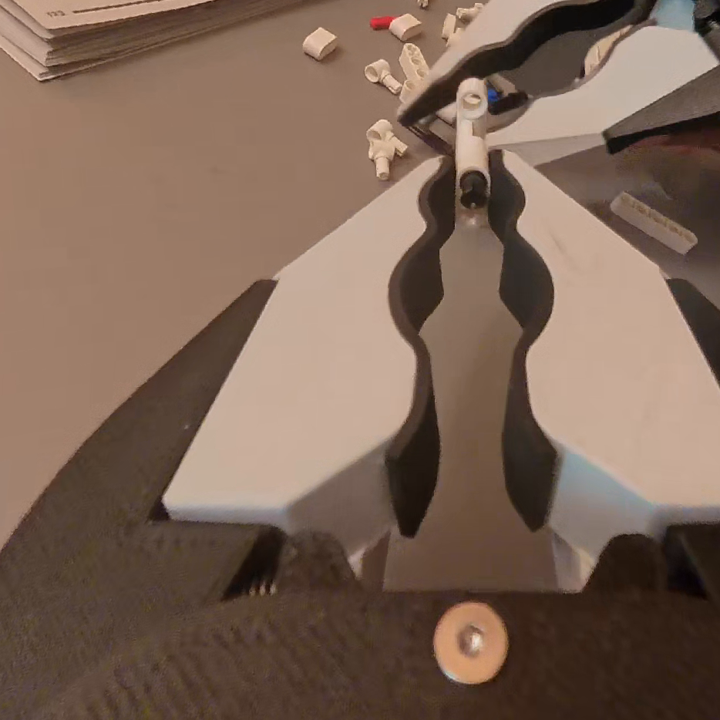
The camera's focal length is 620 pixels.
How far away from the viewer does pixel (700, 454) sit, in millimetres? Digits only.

68

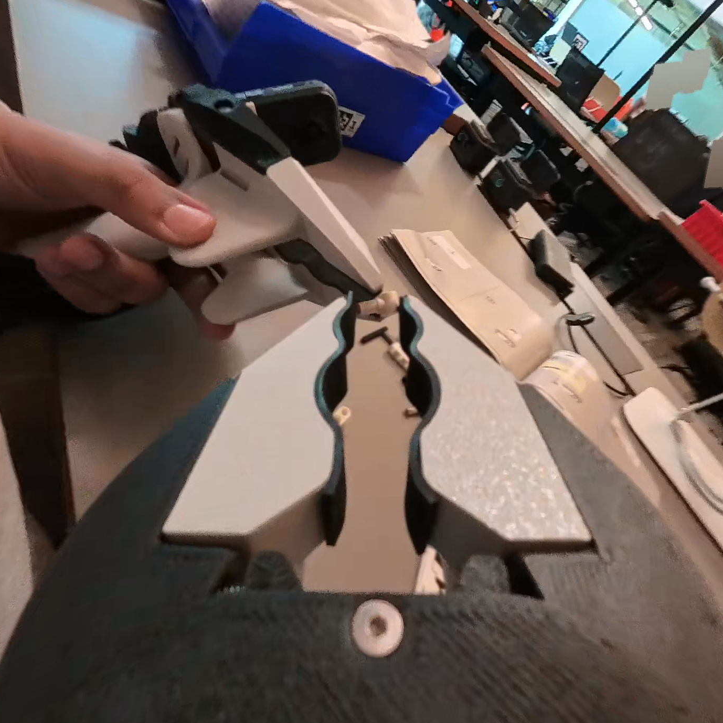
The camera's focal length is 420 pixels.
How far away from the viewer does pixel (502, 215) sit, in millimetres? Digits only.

658

